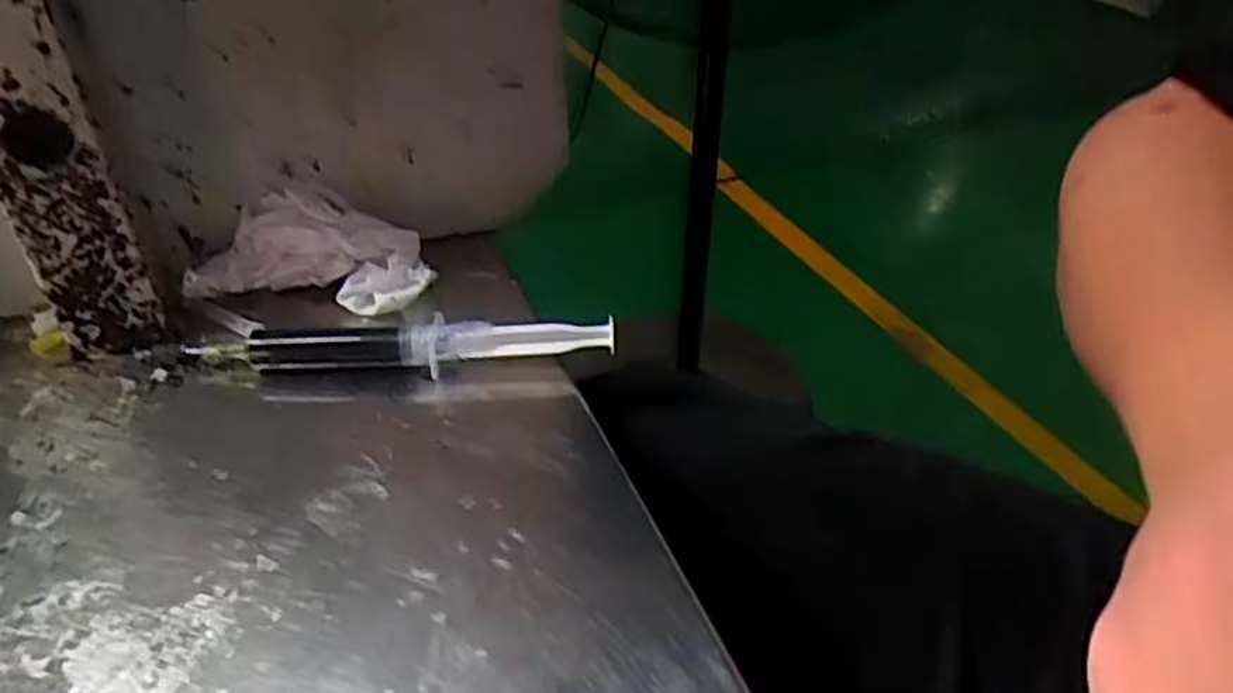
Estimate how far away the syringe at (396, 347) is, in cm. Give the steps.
Opposite edges: (184, 355), (615, 329)
Physical span ≈ 17.8 cm
Span in the image = sqrt((615 - 184)^2 + (355 - 329)^2) = 432 px
Focal length ≈ 850 px
Depth = focal length * physical span / span in the image = 850 * 17.8 / 432 = 35.0 cm
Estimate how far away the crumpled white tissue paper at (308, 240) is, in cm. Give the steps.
Opposite edges: (185, 272), (418, 296)
Physical span ≈ 10.6 cm
Span in the image = sqrt((418 - 185)^2 + (296 - 272)^2) = 234 px
Depth = focal length * physical span / span in the image = 850 * 10.6 / 234 = 38.5 cm
